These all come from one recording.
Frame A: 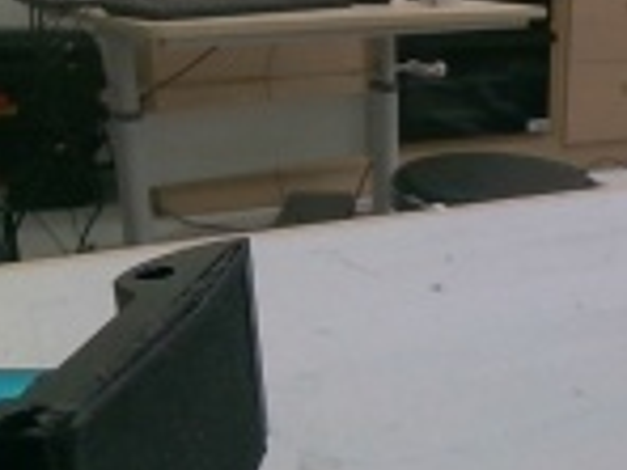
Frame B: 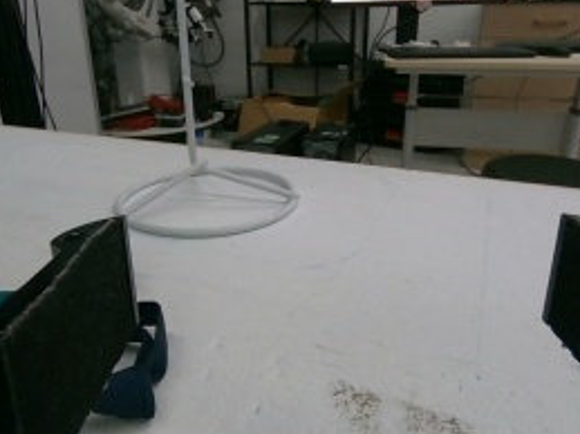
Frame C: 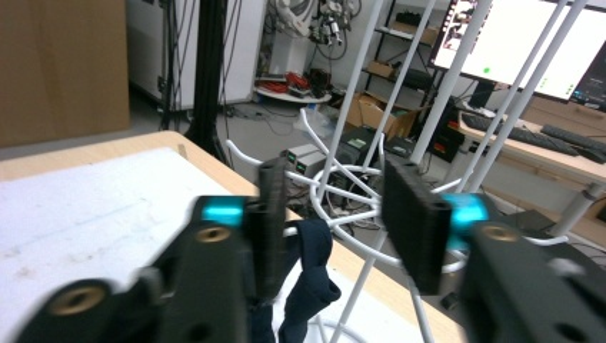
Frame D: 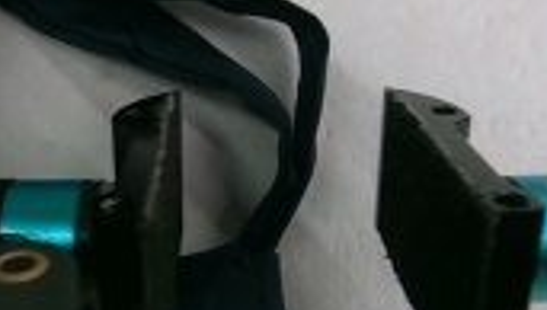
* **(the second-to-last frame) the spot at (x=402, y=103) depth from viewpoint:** 292.6 cm
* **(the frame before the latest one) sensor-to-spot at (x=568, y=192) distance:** 150.1 cm
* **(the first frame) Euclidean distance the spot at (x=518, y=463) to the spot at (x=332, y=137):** 190.6 cm
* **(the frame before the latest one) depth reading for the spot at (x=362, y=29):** 308.8 cm
